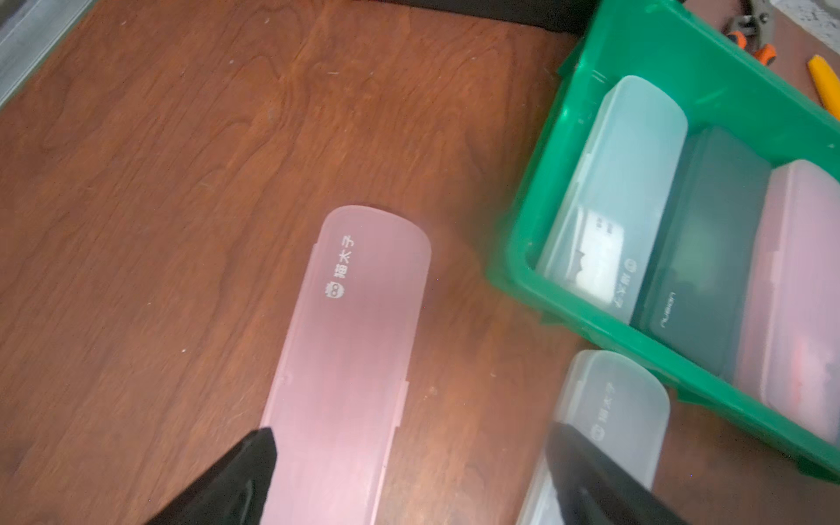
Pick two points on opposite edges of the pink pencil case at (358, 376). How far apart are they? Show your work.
Actual span ≈ 7.6 cm
Endpoints: (281, 356), (406, 389)
Span in the image = √((406 - 281)² + (389 - 356)²) = 129 px
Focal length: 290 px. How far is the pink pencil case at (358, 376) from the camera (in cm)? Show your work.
Distance from the camera = focal length · actual span / span in the image = 290 · 7.6 / 129 = 17.1 cm
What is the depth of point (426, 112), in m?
0.234
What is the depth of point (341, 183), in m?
0.212
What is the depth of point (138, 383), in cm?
17.0
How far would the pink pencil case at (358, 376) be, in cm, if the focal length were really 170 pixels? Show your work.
Distance from the camera = focal length · actual span / span in the image = 170 · 7.6 / 129 = 10.0 cm
